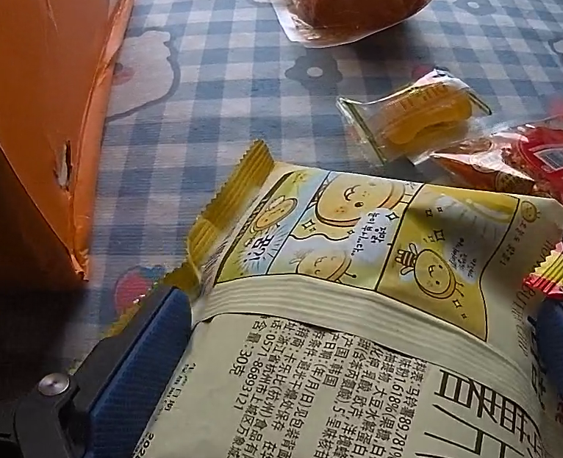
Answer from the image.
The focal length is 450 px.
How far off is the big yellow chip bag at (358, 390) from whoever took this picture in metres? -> 0.083 m
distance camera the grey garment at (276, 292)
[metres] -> Not in view
